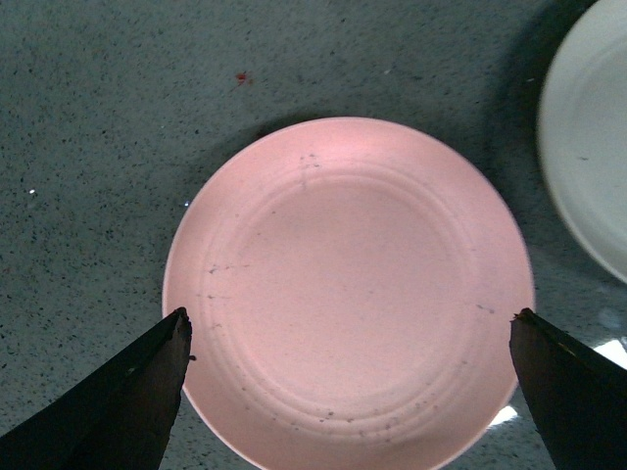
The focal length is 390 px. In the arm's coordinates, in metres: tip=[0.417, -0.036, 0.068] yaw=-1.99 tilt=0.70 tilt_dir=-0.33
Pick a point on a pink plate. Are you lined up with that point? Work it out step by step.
Pink plate: pixel (349, 271)
Where the gripper would land if lowered straight down: (341, 315)
Offset right in the image ≈ 0.004 m
Offset up in the image ≈ 0.029 m
Image right, in the arm's axes = (cos(yaw), sin(yaw)) = (cos(-1.99), sin(-1.99)) = (-0.407, -0.913)
Image up, in the arm's axes = (-sin(yaw), cos(yaw)) = (0.913, -0.407)
Move = offset right × image right + offset up × image up = 0.004 × (-0.407, -0.913) + 0.029 × (0.913, -0.407) = (0.025, -0.015) m
Goal = tip + move = (0.417, -0.036) + (0.025, -0.015) = (0.442, -0.051) m
Distance to move = √(0.025² + (-0.015)²) = 0.029 m
Lined up (within 0.02 m)? 0.029 ≥ 0.02, so no
